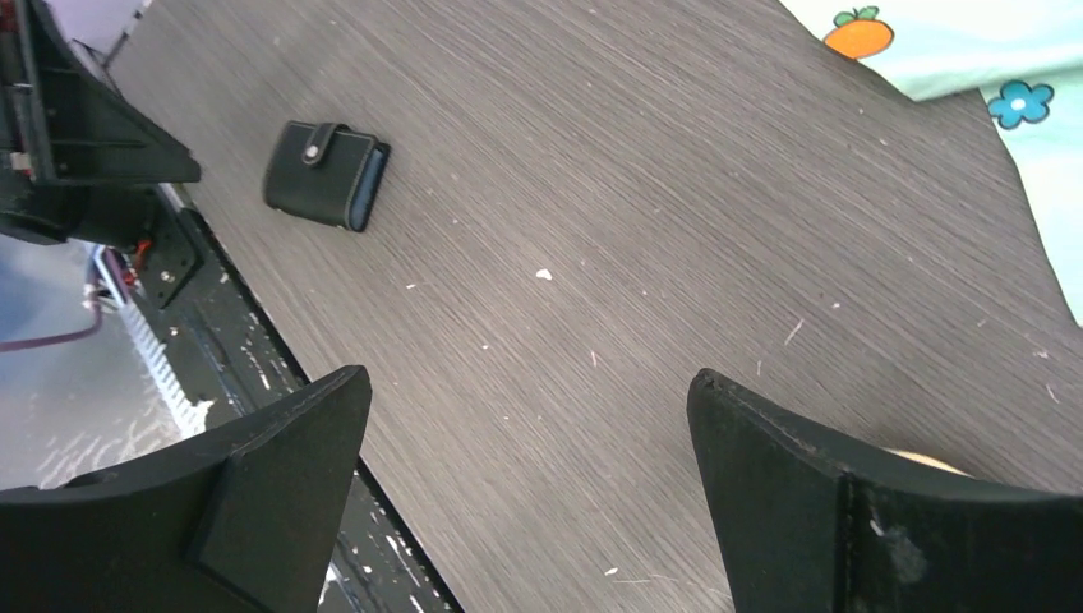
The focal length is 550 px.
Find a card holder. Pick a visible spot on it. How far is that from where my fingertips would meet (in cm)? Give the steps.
Where the fingertips would meet: pixel (523, 380), depth ≈ 14.9 cm
Card holder: pixel (328, 160), depth ≈ 42.8 cm
Ahead = object depth - fingertip depth = 42.8 - 14.9 = 27.9 cm
Right of the fingertips ≈ -15.7 cm
Down from the fingertips ≈ -13.7 cm
Distance = √(ahead² + right² + down²) = √(27.9² + (-15.7)² + (-13.7)²) = 34.8 cm
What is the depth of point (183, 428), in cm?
48.1
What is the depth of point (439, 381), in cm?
38.4
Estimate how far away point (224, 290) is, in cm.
48.8
